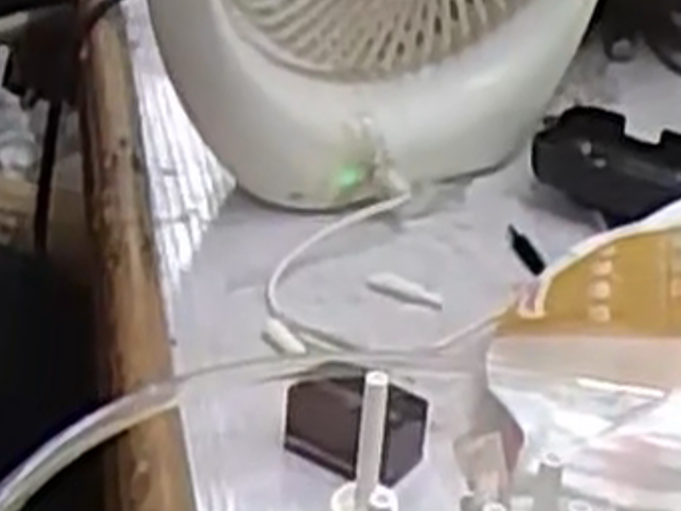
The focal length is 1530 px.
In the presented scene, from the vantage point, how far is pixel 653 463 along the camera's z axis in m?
0.44

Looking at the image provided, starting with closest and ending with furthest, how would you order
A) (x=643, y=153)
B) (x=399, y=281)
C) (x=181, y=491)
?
(x=181, y=491), (x=399, y=281), (x=643, y=153)

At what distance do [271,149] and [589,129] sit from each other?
0.451ft

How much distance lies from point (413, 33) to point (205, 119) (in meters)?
0.10

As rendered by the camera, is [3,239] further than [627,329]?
Yes

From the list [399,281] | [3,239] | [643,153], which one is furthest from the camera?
[3,239]

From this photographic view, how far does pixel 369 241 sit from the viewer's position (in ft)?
1.96

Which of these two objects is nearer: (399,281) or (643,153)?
(399,281)

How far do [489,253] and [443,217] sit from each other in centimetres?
2.6

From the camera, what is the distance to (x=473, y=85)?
2.097 feet

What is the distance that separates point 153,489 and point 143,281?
11.1 centimetres

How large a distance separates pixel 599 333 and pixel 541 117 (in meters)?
0.19

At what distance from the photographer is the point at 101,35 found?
0.72 metres

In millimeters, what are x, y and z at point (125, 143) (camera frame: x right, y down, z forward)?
(-90, -47, 641)

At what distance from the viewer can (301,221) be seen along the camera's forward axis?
601 millimetres

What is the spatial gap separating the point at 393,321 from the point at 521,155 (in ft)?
0.42

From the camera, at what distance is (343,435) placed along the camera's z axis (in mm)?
481

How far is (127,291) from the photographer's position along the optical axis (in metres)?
0.54

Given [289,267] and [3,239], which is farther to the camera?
[3,239]

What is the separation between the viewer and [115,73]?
2.304ft

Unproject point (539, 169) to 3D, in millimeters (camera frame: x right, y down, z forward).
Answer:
(82, -36, 629)

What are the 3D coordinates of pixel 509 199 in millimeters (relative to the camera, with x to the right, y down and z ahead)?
(70, -23, 633)

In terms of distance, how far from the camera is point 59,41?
1.10 metres
